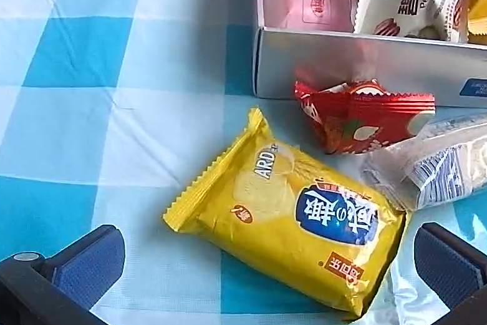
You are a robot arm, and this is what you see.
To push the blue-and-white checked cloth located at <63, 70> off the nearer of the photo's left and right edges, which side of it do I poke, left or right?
right
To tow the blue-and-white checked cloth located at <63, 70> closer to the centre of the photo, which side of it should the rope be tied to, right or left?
right
